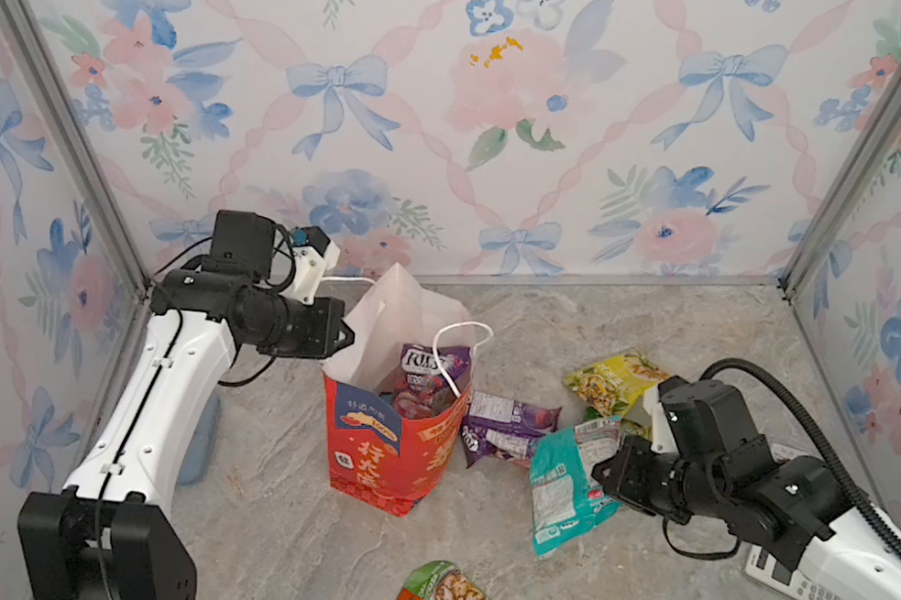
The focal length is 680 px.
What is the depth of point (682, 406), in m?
0.606
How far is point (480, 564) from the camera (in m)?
0.903
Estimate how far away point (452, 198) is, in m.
1.140
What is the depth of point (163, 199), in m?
1.137
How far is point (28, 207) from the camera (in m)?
0.924
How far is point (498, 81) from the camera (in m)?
0.987
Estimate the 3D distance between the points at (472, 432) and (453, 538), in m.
0.152
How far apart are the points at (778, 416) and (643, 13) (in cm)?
62.5
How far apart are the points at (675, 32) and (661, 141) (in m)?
0.170
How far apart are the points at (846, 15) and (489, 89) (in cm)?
47.6
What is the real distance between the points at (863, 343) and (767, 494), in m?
0.698
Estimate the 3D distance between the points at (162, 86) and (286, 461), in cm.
57.0
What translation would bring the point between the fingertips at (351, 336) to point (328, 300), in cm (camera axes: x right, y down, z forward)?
-1.3, -3.6, -10.5
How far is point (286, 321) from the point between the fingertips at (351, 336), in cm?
14.1
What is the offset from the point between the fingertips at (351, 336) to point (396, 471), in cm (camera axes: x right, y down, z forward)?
5.4, 17.2, 3.4
